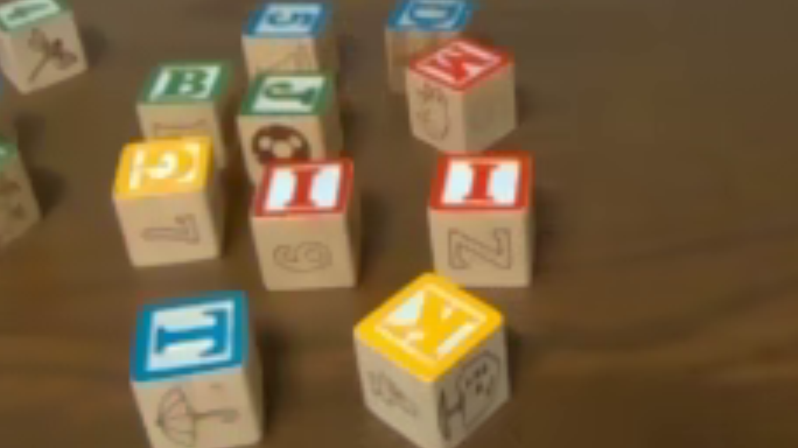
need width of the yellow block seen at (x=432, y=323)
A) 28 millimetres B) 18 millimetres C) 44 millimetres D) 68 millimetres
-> A) 28 millimetres
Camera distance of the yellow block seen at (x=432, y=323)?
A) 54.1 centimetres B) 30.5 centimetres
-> B) 30.5 centimetres
